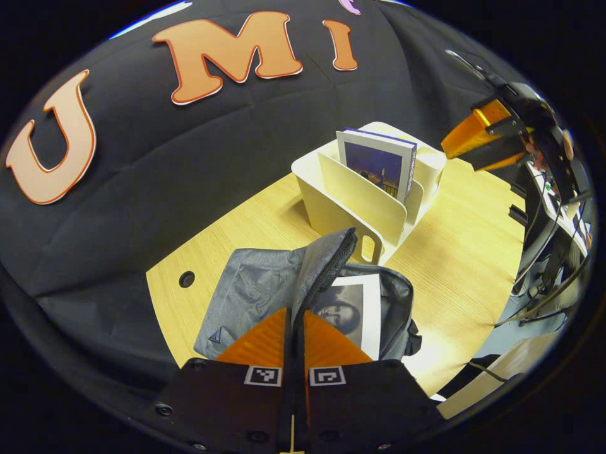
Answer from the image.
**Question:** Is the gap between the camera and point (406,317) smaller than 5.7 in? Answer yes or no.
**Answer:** No.

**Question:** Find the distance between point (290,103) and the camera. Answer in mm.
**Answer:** 502 mm.

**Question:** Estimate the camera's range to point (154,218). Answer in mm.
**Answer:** 449 mm.

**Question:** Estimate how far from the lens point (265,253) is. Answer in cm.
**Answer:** 45.1 cm.

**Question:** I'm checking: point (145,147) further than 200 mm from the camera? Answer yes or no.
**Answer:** Yes.

